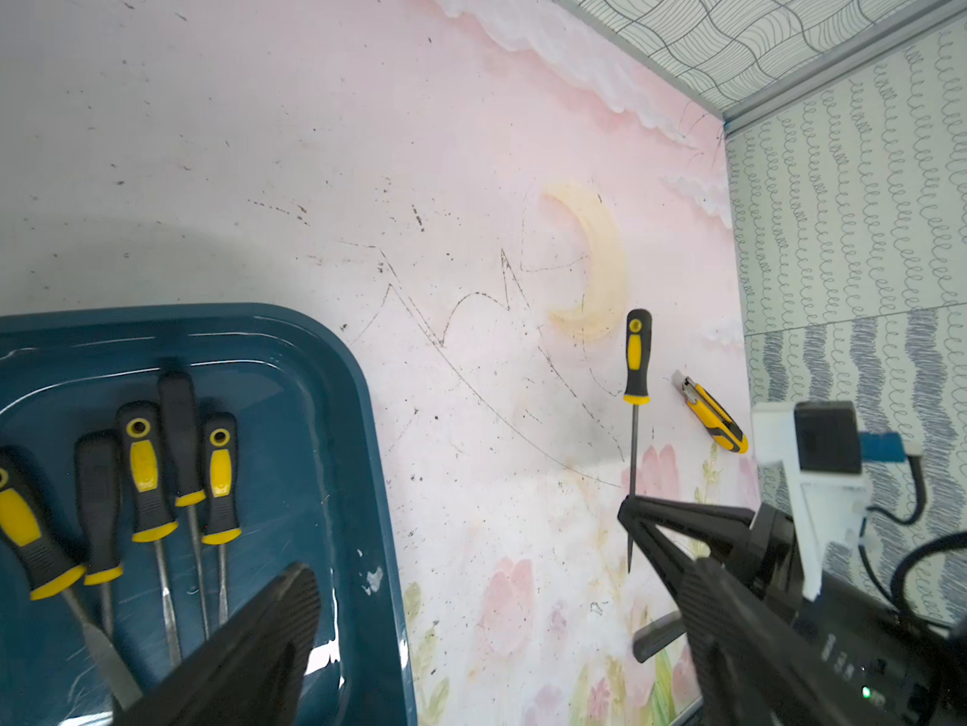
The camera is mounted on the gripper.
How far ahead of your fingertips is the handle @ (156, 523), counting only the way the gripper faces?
Close to 7.7 centimeters.

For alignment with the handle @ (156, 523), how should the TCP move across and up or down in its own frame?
Move 16.4 centimeters left and 6.7 centimeters down.

